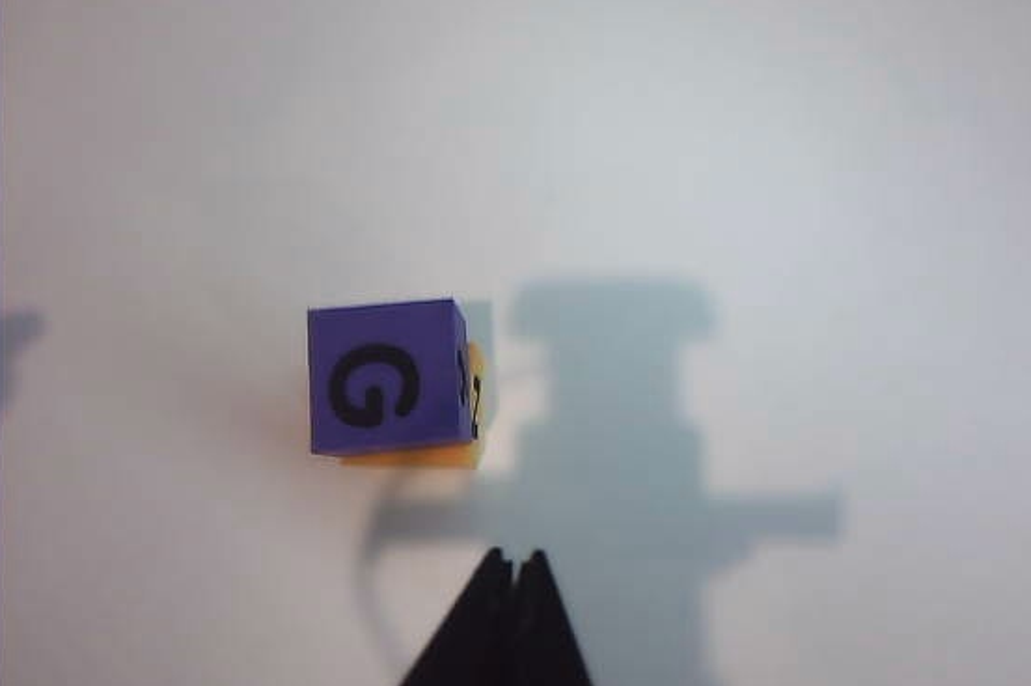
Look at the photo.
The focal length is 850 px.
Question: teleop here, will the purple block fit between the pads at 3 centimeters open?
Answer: no

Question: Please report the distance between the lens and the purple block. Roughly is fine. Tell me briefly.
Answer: Roughly 30 centimeters from the viewpoint.

